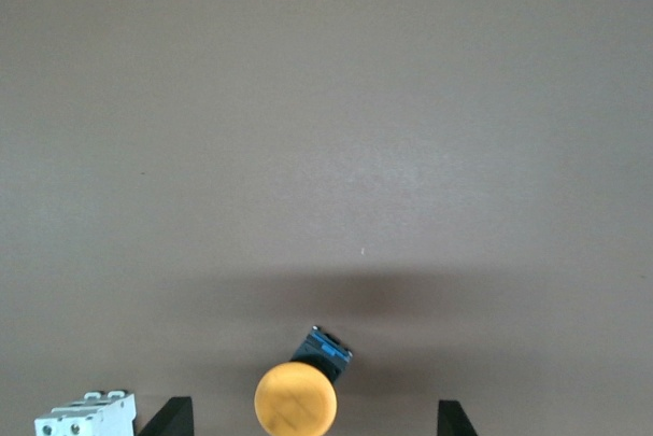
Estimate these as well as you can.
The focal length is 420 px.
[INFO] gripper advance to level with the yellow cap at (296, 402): 2.9cm
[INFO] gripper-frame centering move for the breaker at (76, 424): 14.6cm to the left and 4.6cm down
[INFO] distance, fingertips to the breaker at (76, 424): 17.0cm
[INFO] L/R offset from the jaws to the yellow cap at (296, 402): 1.2cm to the left
